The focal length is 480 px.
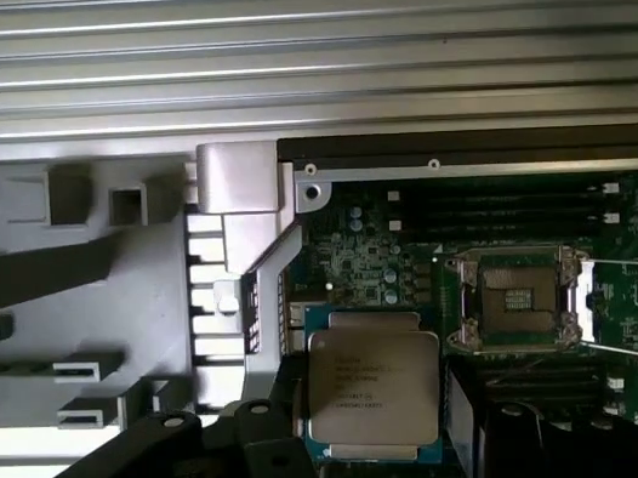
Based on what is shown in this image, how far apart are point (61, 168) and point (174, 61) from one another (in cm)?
12.1

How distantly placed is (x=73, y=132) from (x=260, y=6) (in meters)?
0.174

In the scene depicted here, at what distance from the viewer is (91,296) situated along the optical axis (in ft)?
1.235

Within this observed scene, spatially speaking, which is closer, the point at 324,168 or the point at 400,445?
the point at 400,445

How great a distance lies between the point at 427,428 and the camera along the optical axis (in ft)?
0.450

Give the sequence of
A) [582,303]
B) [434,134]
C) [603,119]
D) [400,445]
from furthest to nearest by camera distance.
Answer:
1. [603,119]
2. [582,303]
3. [434,134]
4. [400,445]

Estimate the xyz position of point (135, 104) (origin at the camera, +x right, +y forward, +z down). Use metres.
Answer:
(-0.141, 0.370, -0.103)

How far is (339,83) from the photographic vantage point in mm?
359

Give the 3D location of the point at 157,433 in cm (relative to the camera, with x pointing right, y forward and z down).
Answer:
(-3.1, 9.3, 3.7)

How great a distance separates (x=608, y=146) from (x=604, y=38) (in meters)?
0.219

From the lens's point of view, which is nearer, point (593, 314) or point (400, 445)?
point (400, 445)

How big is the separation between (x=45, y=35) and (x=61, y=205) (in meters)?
0.139

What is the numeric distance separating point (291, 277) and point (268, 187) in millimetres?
153

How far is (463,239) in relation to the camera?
1.105ft

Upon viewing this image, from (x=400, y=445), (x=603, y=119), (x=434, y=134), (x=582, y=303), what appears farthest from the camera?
(x=603, y=119)

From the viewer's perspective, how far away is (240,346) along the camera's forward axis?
1.234ft

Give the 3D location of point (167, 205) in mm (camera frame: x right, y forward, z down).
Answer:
(-111, 357, -25)

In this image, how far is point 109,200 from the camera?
1.093ft

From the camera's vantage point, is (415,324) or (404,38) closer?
(415,324)

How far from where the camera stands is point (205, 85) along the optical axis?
1.196 feet

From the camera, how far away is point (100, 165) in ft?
1.219

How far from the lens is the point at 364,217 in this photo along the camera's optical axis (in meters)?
0.344

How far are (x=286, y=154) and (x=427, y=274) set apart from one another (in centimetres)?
17.8
